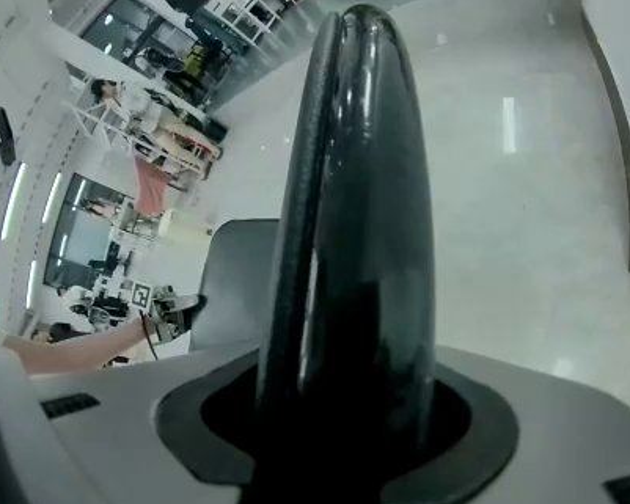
Assess if the spot at (534, 162) is at a larger distance from the camera than the spot at (183, 102). Format: JSON -> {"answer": false}
Assess if the spot at (473, 284) is at a larger distance from the camera than the spot at (211, 225). Format: JSON -> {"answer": false}
What is the distance between the camera and the spot at (508, 52) (centimeters)? Round it. Format: JSON -> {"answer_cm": 61}
Checking: how far is the spot at (490, 208) from my camera right now (centimeters)? Round it. Format: JSON -> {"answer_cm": 63}
Quick one: depth of the spot at (446, 255) (centimeters)? Round it. Format: JSON -> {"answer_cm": 71}
